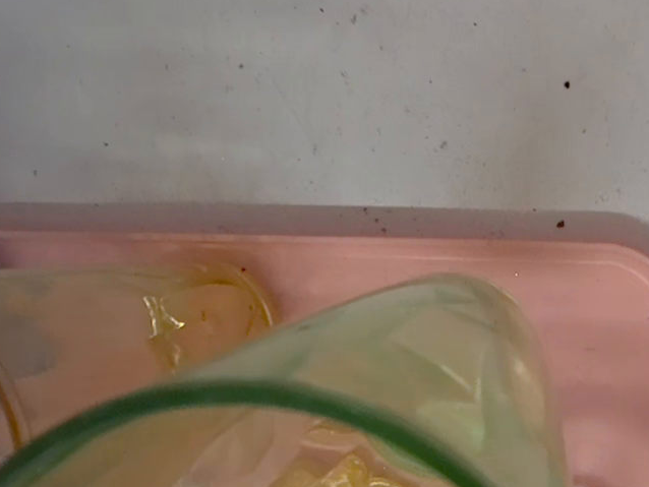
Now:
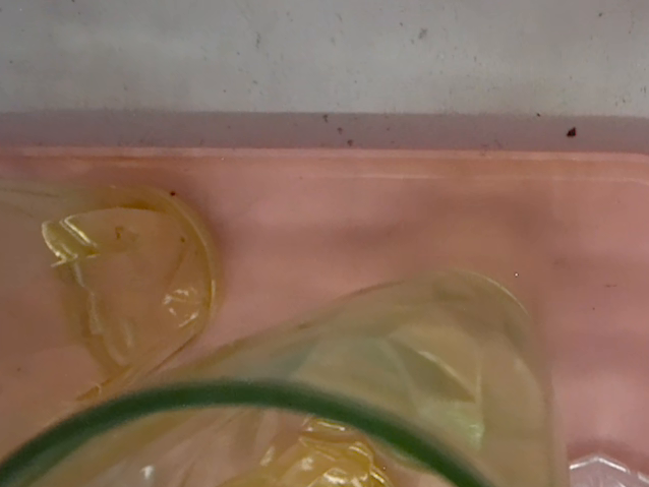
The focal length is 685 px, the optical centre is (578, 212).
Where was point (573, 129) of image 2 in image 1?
[561, 222]
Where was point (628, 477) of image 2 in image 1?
out of view
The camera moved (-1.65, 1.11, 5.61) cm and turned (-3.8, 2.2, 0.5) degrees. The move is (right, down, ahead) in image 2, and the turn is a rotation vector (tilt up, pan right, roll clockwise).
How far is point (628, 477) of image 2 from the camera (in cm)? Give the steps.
Match in image 1: out of view, so can't triangulate
Estimated depth ≈ 24.2 cm
